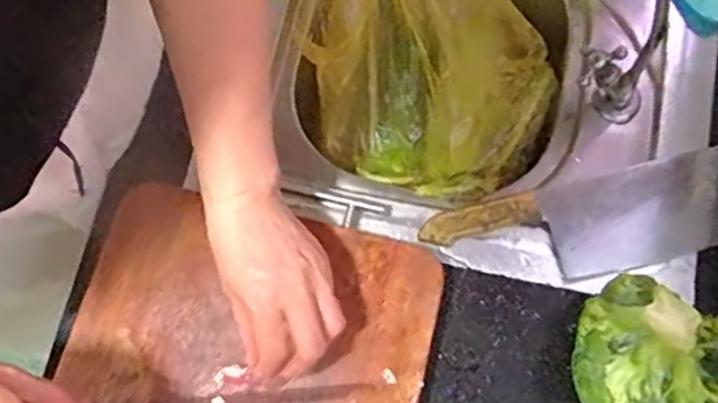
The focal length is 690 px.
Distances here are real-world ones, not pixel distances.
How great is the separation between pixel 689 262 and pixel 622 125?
0.13 metres

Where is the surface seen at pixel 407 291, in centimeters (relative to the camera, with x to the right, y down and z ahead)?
(3.7, 7.0, 53.2)

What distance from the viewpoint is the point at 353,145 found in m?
0.63

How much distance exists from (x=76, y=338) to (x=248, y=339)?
0.463 ft

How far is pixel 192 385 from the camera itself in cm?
52.0

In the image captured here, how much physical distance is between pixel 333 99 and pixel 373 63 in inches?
1.97

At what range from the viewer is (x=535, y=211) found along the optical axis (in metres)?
0.56

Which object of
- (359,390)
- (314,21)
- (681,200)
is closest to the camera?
(359,390)

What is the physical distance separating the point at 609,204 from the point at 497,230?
9.9cm

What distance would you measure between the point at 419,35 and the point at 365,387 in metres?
0.30

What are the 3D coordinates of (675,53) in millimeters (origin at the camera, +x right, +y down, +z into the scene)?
(280, -131, 598)

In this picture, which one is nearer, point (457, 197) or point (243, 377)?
point (243, 377)

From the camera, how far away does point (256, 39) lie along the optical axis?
0.42m

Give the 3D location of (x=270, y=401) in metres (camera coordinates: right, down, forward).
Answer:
(-0.065, 0.146, 0.507)

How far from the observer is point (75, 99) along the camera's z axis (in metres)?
0.47

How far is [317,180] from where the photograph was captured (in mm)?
616

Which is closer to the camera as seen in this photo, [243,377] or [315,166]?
[243,377]

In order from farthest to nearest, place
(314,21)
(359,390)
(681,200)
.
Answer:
(314,21) > (681,200) > (359,390)

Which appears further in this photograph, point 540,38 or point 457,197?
point 540,38

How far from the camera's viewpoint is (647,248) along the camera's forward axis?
0.56m

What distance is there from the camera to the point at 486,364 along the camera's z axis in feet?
1.78

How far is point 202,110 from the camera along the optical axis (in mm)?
454

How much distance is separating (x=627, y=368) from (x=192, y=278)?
32.6 cm
